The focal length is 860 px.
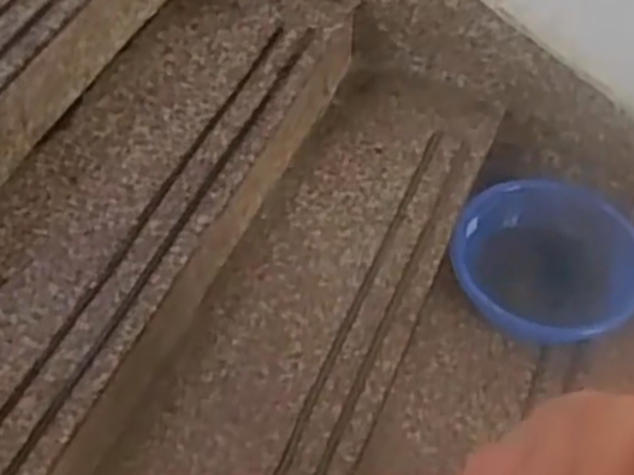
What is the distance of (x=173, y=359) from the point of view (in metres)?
1.22

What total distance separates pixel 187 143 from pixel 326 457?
19.55 inches

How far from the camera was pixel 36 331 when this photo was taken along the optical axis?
1.08 meters

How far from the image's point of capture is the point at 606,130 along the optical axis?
1.50m

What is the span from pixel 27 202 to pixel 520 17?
2.697ft

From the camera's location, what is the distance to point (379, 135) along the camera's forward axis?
1.50 meters

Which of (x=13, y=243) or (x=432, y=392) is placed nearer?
(x=13, y=243)

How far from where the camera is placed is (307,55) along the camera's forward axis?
1.38 m

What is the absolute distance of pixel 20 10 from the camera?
1.20 metres

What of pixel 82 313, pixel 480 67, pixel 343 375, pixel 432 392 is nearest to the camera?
pixel 82 313

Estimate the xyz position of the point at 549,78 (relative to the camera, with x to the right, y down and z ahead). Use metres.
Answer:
(0.399, -0.273, 1.466)

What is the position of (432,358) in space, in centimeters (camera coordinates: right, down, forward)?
(18.6, 19.5, 138.3)

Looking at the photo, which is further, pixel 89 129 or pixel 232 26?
pixel 232 26

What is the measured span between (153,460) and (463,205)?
26.00 inches

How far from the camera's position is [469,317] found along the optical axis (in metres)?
1.42

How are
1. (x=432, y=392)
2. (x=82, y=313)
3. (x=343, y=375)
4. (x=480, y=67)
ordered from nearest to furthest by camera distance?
(x=82, y=313)
(x=343, y=375)
(x=432, y=392)
(x=480, y=67)

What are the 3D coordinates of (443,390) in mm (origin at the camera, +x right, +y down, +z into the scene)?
(200, 242, 1354)

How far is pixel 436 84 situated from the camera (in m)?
1.55

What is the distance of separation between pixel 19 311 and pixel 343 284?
463mm

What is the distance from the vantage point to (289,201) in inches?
54.76

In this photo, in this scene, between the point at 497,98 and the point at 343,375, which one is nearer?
the point at 343,375

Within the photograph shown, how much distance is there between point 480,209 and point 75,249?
677mm

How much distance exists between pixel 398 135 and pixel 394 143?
0.093ft
